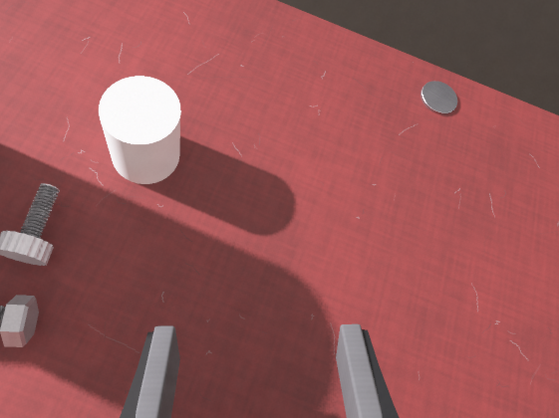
Tell me whether the jaws would still fall short of the coin at (438, 98) once pushed 30 centimeters along their axis. Return a boolean. false
Is the bolt at (28, 238) beyond where the jaws end up after a 9 centimeters advance along their pointing direction? Return a boolean. false
What lateral offset separates the coin at (438, 98) from the gripper's fingertips, in centimetres? right by 9.9 centimeters
Report fingertip-to-cylinder at (141, 128) range. Answer in centimetres. 8.6 centimeters
The bolt at (28, 238) is on the left or the right of the end effector? left
Figure out the distance from the fingertips to the surface at (471, 344). Answer in centimetres. 11.0 centimeters
do i go right to grab the surface at (5, 167)? Return a boolean. false
